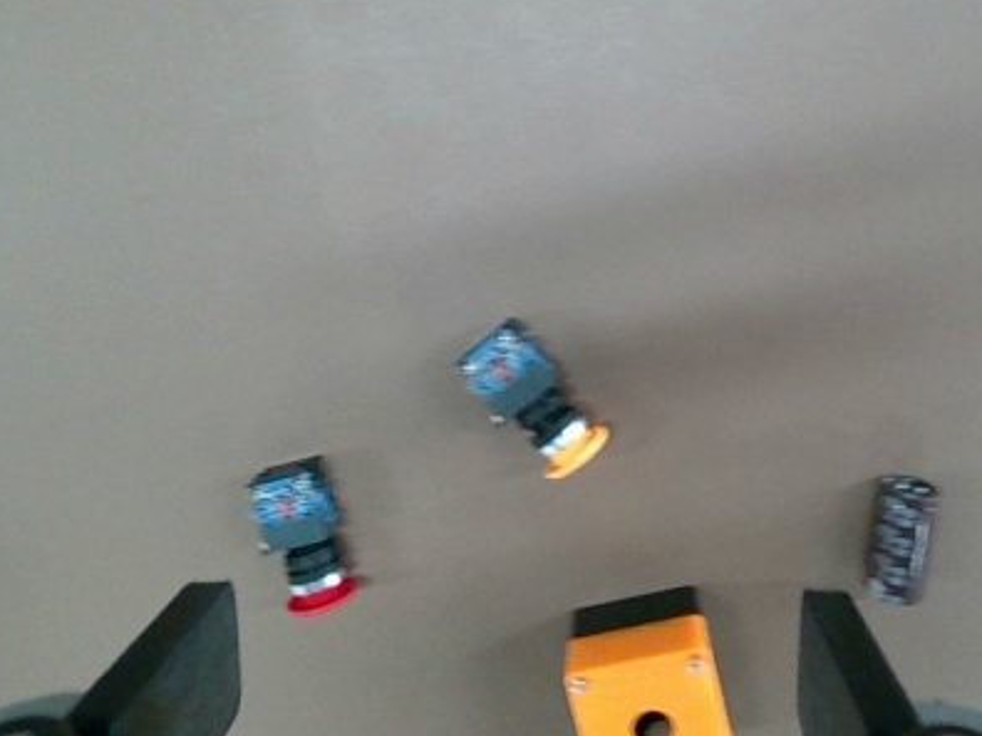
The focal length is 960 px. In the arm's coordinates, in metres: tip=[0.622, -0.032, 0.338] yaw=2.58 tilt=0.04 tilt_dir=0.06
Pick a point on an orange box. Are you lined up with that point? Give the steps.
Orange box: at (643, 682)
Spot straight below the gripper: (587, 286)
Gap right in the image ≈ 0.026 m
Gap up in the image ≈ -0.190 m
Image right, in the arm's axes = (cos(yaw), sin(yaw)) = (cos(2.58), sin(2.58)) = (-0.846, 0.533)
Image up, in the arm's axes = (-sin(yaw), cos(yaw)) = (-0.533, -0.846)
Move = gap right × image right + gap up × image up = 0.026 × (-0.846, 0.533) + (-0.190) × (-0.533, -0.846) = (0.079, 0.175) m
Goal = tip + move = (0.622, -0.032) + (0.079, 0.175) = (0.701, 0.143) m
Distance to move = √(0.079² + 0.175²) = 0.192 m
Lined up (within 0.02 m)? 0.192 ≥ 0.02, so no
